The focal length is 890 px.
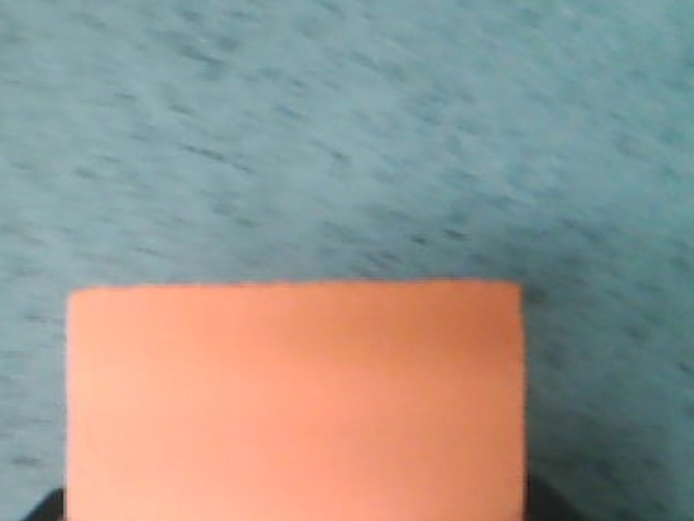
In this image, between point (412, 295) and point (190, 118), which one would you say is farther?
point (190, 118)

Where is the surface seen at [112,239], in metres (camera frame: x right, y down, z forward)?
(-0.053, -0.005, 0.201)

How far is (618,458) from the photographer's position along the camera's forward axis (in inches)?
7.69

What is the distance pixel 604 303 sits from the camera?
207 millimetres

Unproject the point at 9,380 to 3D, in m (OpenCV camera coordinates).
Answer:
(-0.073, 0.026, 0.188)

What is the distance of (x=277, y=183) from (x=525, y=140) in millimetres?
61

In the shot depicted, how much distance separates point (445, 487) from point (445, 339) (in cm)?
1.6

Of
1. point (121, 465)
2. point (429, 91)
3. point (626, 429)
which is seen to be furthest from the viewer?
point (429, 91)

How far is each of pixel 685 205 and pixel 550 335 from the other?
4.7cm

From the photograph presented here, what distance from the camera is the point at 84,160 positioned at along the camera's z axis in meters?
0.207

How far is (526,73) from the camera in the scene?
0.225 m

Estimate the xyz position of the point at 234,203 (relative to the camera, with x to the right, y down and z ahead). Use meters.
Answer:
(-0.026, -0.013, 0.207)

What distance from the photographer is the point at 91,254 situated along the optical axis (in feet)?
0.655

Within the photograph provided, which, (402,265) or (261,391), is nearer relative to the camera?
(261,391)

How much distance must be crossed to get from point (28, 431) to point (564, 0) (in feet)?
0.543

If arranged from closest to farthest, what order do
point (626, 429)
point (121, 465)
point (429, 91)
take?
point (121, 465) → point (626, 429) → point (429, 91)

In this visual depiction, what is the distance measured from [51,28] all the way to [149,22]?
0.077 ft

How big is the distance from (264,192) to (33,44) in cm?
6.7

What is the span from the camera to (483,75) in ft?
0.733

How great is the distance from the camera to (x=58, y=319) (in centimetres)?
19.4

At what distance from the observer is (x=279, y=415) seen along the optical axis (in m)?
0.094

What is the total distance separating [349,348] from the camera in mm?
96
